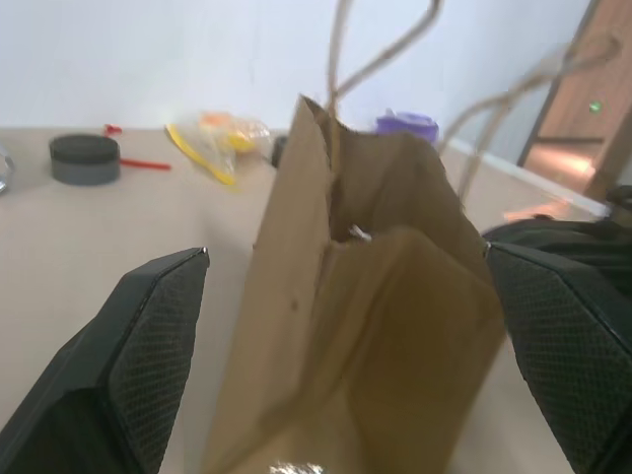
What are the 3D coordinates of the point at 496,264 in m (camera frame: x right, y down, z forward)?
(0.045, 0.007, 0.098)

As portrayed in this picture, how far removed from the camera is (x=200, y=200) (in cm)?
43.0

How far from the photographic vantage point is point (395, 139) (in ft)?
0.881

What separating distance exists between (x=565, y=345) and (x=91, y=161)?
1.439ft

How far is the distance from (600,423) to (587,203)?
804 millimetres

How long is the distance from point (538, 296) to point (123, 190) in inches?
16.62

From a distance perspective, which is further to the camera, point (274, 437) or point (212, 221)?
point (212, 221)

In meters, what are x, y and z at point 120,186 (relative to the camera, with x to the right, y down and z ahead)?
(-0.209, -0.054, 0.421)

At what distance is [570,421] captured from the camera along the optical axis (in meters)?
0.070

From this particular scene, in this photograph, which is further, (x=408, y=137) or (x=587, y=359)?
(x=408, y=137)

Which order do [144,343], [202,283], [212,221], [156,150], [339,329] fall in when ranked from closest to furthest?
[144,343] < [202,283] < [339,329] < [212,221] < [156,150]

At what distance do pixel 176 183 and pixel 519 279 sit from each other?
425 mm

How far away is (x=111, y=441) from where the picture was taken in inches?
2.30

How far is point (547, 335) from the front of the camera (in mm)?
77

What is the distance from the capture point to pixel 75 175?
15.68 inches

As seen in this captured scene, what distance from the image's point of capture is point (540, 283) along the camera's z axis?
0.263ft

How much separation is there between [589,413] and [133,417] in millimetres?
74

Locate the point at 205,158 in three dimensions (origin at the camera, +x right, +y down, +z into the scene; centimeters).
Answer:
(-13.9, -9.8, 49.8)

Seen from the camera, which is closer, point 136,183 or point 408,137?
point 408,137

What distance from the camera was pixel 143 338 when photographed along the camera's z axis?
0.065 m

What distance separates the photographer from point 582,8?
100.6 cm

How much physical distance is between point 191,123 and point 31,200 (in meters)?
0.242

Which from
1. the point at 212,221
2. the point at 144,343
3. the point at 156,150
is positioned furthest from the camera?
the point at 156,150
